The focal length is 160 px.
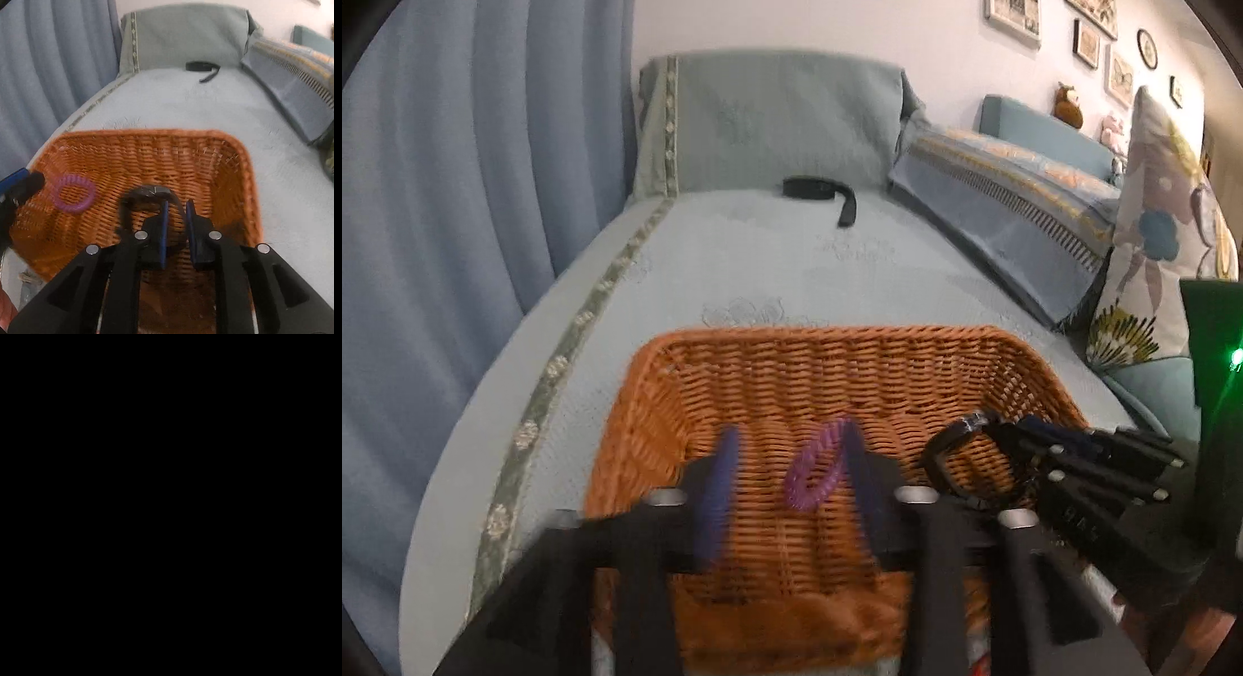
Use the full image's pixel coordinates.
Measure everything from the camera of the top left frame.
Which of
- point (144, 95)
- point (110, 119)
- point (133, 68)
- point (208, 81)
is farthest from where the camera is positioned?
point (133, 68)

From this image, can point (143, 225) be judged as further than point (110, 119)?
No

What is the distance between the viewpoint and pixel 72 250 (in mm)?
143

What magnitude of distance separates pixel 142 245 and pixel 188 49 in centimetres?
95.7

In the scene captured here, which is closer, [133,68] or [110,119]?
[110,119]

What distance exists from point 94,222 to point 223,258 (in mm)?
157

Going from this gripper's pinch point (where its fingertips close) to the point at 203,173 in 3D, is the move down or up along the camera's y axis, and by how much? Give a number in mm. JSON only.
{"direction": "up", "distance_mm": 28}

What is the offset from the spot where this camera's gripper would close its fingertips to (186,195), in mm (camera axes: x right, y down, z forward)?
(12, -2, 54)

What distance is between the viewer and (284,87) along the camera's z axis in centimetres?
33.6

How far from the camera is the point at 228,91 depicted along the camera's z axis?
1.423 ft

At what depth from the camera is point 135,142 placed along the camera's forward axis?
194 millimetres

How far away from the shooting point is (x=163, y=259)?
6.5 cm

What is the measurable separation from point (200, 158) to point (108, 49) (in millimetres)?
989

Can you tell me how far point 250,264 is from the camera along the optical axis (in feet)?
0.193

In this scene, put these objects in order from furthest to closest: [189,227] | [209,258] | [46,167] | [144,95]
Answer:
[144,95] → [46,167] → [189,227] → [209,258]

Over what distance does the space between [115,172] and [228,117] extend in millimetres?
259

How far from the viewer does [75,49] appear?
0.480 m

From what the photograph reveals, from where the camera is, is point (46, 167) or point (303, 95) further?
point (303, 95)

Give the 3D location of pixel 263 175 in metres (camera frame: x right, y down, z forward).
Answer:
(0.141, 0.012, 0.202)

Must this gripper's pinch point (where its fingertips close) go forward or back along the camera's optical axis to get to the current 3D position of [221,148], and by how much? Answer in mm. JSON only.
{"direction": "forward", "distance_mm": 38}

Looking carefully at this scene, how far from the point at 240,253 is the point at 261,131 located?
28.9cm

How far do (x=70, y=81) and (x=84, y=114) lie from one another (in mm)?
299

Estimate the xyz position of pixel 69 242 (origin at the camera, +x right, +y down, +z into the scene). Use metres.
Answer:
(-0.120, 0.091, 0.150)

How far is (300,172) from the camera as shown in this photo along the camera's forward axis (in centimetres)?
19.8

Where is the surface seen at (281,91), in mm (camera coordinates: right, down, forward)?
(344, -232, 346)

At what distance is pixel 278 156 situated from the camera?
22.6cm

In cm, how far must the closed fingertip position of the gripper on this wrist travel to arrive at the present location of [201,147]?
8.1
